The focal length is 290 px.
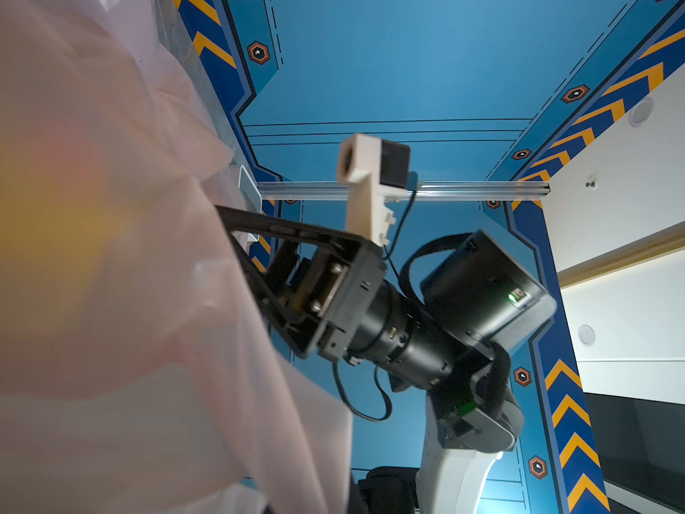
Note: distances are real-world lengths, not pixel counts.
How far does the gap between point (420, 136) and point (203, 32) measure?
0.55 meters

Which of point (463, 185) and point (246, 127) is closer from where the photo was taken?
point (246, 127)

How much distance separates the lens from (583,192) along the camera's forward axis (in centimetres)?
219.4

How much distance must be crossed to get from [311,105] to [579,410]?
99.8 centimetres

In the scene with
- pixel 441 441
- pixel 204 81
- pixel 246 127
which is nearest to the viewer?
pixel 441 441

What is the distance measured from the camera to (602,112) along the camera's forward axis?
0.72 meters

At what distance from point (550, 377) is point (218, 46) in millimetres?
1102

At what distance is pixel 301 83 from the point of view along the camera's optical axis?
0.62 m

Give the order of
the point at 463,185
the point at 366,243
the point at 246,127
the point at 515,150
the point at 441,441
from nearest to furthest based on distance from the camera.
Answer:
1. the point at 366,243
2. the point at 441,441
3. the point at 246,127
4. the point at 515,150
5. the point at 463,185

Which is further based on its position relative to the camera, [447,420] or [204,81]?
[204,81]

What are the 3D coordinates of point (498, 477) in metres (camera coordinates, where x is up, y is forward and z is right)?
(-0.514, 0.768, 0.382)

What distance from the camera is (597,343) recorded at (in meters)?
2.10

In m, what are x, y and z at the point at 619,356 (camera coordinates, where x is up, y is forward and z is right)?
(-0.568, 1.956, 1.682)

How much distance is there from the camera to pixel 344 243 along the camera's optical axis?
0.15m

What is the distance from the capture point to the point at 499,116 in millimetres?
727

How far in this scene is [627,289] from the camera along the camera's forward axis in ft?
6.25

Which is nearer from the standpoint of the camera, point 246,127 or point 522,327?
point 522,327

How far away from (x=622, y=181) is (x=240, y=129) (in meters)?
2.31

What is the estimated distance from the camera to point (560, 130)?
0.77m

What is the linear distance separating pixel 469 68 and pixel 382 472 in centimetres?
70.0

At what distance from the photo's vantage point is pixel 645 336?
1804mm

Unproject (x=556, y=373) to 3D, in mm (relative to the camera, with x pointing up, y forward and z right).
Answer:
(-294, 846, 572)

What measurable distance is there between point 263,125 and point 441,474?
0.75 meters
